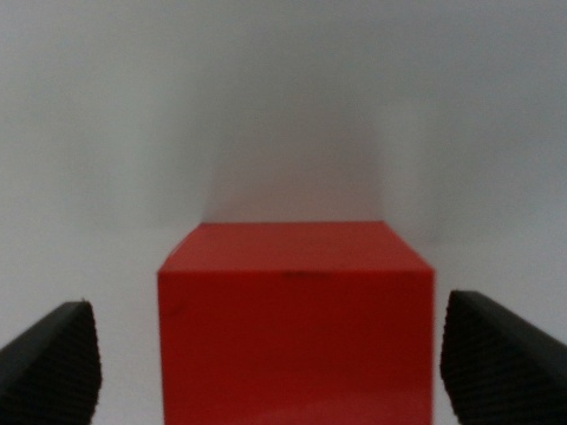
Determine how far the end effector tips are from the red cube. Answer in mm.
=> Approximately 24mm.
